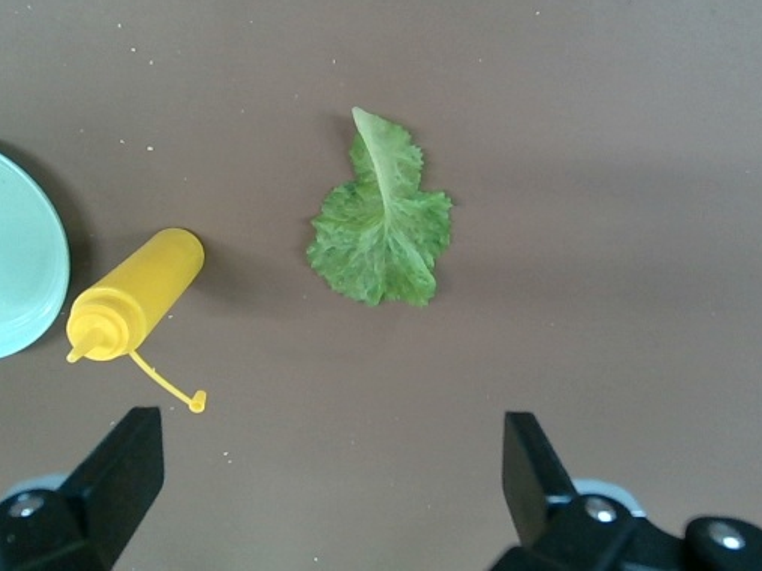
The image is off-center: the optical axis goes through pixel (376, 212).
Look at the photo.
> How far and in which direction is the yellow squeeze bottle from the gripper's fingertips? Give it as x, y, z in meters using camera axes x right, y down, z forward.
(-0.148, 0.002, 0.185)
> Express the location of the green lettuce leaf relative to the camera as a 3D vector in meters, with the axes being x right, y down, z forward.
(0.004, 0.010, 0.467)
